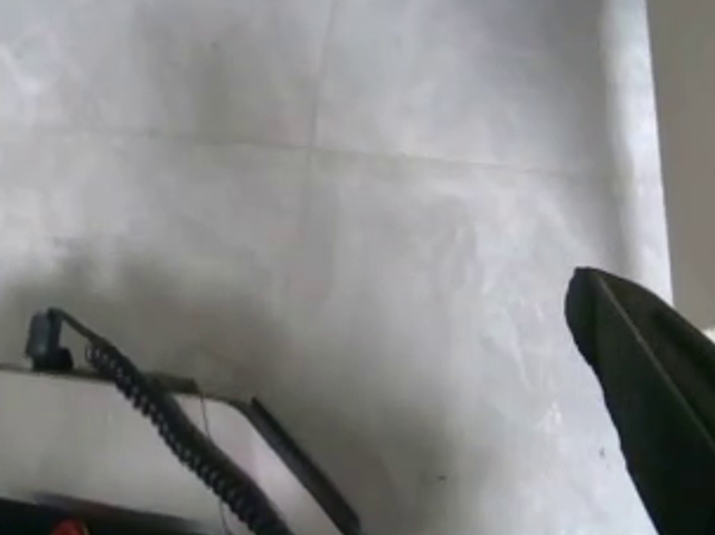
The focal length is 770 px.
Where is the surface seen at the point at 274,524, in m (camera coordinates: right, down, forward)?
(-0.056, 0.173, 0.513)

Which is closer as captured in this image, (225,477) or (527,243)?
(225,477)

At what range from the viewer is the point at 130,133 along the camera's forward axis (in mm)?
833

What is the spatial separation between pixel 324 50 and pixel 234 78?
3.87 inches

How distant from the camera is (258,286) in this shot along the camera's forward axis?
0.80 metres

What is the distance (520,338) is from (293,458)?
0.31m

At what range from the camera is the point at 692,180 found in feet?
1.90

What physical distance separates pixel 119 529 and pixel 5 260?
1.380 feet

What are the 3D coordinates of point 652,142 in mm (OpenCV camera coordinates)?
(267, -114, 783)

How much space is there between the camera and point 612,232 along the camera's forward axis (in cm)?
77.5

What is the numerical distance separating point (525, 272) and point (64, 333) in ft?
1.42

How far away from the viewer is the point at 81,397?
0.54 meters

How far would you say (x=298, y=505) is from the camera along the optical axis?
52.3 centimetres

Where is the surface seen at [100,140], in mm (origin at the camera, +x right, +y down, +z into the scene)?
(-286, -142, 834)

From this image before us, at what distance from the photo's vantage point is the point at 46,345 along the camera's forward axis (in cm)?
58.2

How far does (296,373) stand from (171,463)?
0.864 feet

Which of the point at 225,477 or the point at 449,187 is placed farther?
the point at 449,187

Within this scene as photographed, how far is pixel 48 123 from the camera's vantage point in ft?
2.76

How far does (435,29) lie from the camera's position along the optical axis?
2.681 feet

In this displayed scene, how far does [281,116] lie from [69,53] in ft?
0.85

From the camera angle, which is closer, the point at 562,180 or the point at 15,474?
the point at 15,474
